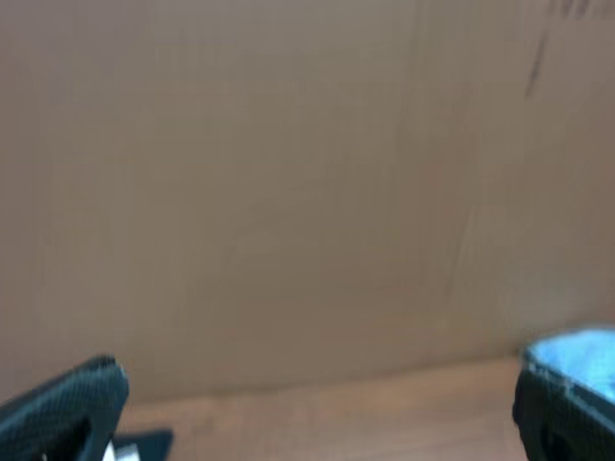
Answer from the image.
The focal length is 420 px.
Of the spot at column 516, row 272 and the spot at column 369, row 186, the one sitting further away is the spot at column 516, row 272.
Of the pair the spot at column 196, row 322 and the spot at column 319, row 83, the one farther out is the spot at column 196, row 322.
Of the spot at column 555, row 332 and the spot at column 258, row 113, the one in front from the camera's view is the spot at column 258, row 113.
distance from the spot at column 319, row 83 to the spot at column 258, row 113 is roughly 82 millimeters
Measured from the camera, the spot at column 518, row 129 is 579 millimeters away.
